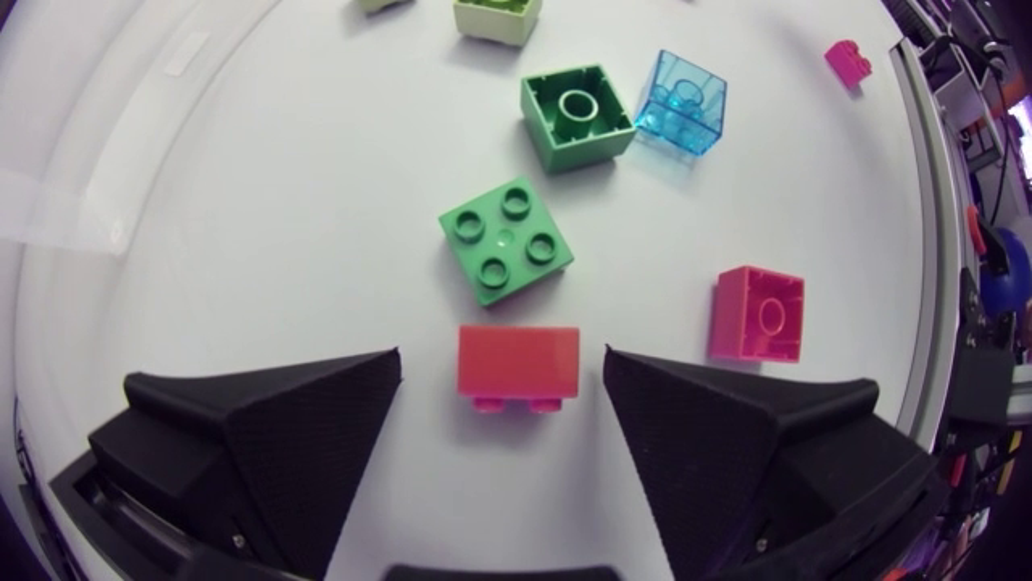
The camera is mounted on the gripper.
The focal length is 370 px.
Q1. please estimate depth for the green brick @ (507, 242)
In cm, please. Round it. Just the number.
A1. 11

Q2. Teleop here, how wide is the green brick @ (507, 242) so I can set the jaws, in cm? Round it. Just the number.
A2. 3

